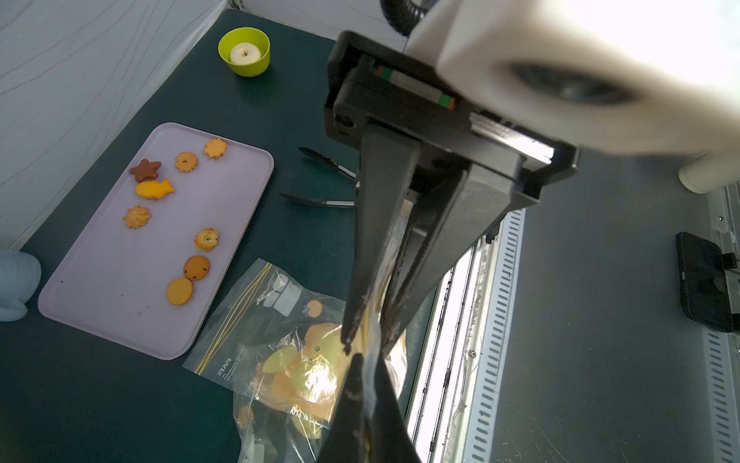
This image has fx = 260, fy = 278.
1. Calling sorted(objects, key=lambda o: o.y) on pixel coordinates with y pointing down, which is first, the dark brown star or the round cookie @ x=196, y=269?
the dark brown star
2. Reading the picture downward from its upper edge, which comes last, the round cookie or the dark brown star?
the round cookie
